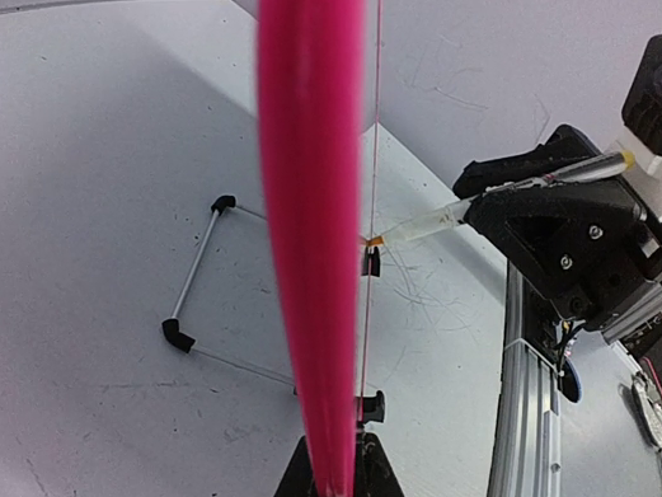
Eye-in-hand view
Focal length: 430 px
What distance separates pixel (582,66) from the camera in cm? Digits only.
=> 58.0
What's the distance to pixel (144,298) from the camera position in cm? Digits only.
=> 28.0
What's the depth of pixel (380,319) in this frame in cm? Digits only.
=> 41.6
